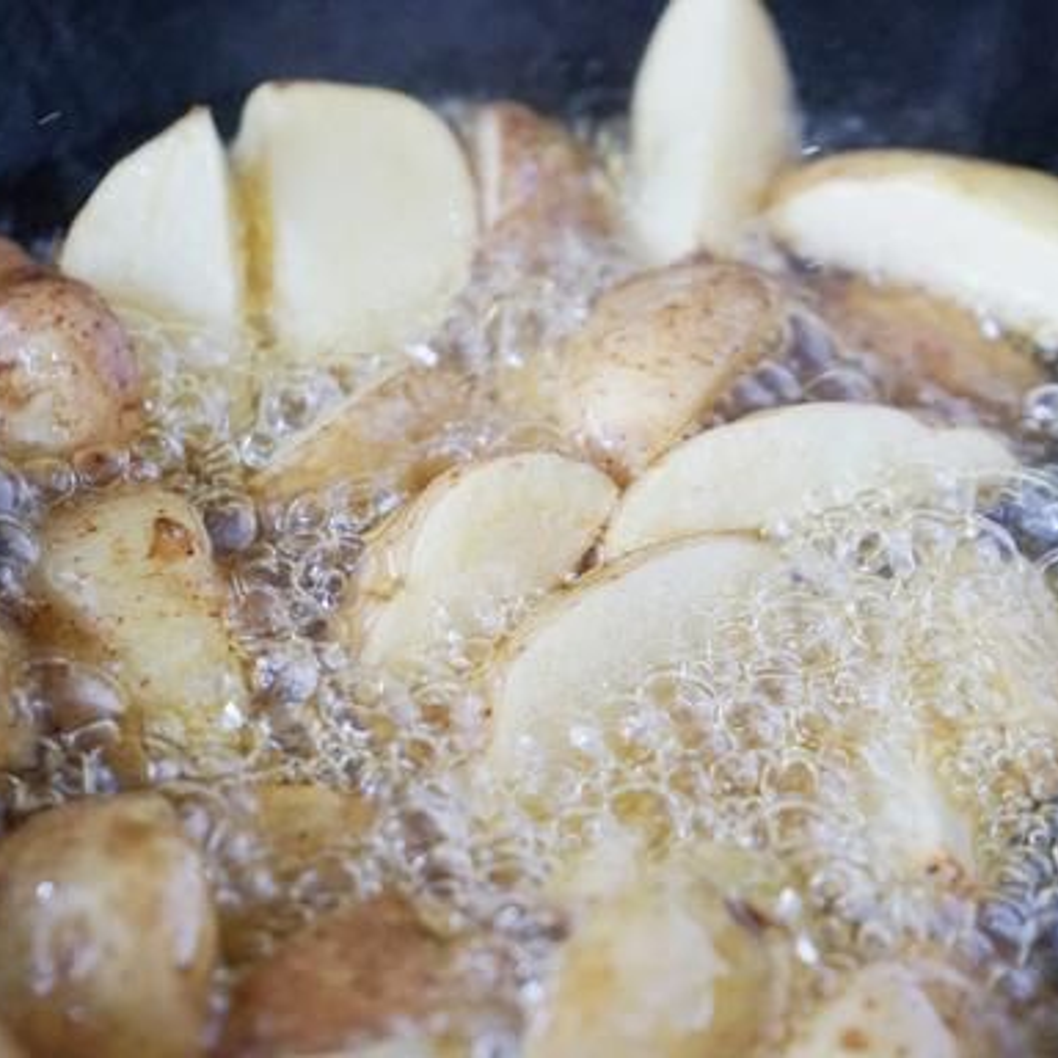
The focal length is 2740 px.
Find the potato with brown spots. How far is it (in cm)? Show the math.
Location: (147, 621)
Opposite edges: (84, 500), (224, 770)
Apparent span = sqrt((224 - 84)^2 + (770 - 500)^2) = 304 px
True span ≈ 4.2 cm
Depth = focal length * true span / apparent span = 2740 * 4.2 / 304 = 37.9 cm
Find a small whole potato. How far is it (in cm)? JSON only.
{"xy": [6, 351], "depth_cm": 40.0}
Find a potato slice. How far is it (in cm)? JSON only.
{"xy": [996, 252], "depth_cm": 44.4}
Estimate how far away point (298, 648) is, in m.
0.394
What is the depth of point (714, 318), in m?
0.420
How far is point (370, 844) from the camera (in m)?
0.371
